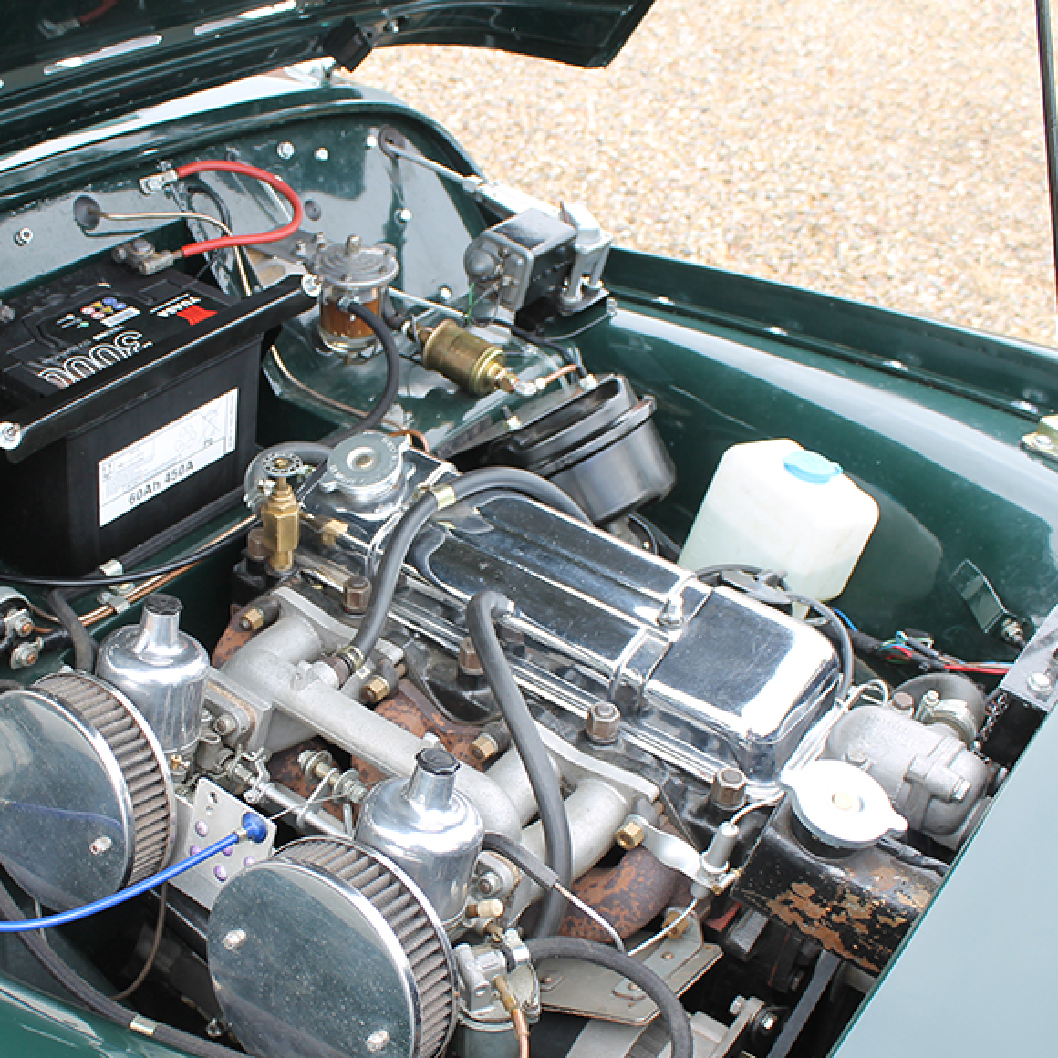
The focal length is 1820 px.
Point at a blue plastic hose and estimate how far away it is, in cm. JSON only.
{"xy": [73, 914], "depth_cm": 103.6}
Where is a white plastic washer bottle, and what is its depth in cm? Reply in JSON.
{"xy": [783, 517], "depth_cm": 137.1}
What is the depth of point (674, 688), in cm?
112.4
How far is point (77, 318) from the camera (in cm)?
125.3
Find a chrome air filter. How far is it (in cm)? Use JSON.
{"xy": [332, 964], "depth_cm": 96.8}
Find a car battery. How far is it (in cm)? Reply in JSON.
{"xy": [108, 411], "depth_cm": 116.8}
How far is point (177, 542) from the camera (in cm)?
129.0
